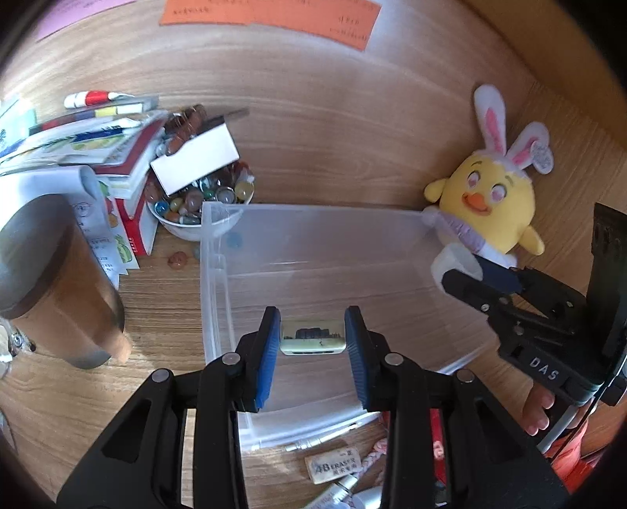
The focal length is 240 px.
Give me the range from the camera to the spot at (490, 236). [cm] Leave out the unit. 25.7
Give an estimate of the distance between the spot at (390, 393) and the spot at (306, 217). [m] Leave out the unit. 0.160
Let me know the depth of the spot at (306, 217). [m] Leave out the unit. 0.202
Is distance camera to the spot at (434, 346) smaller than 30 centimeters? yes
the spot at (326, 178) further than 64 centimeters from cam no
